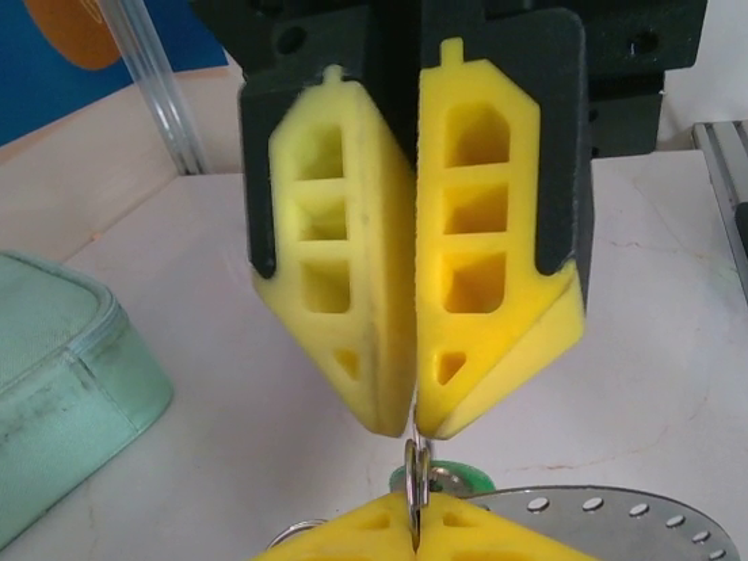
* **hand lateral shift for the pale green zip case at (71, 382):** left 211 mm
* **the pale green zip case at (71, 382) ahead of fingertips along the gripper's axis:** 206 mm
